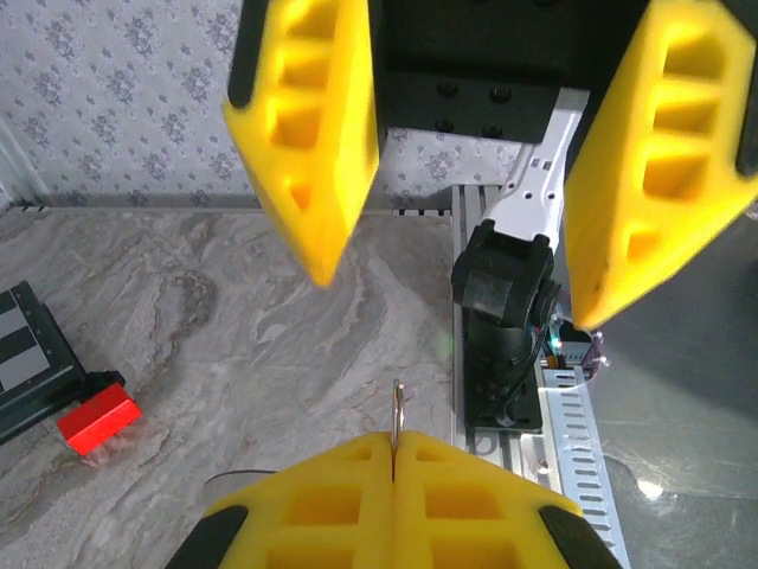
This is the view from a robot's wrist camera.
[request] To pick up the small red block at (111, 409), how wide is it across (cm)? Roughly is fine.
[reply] Around 4 cm across.
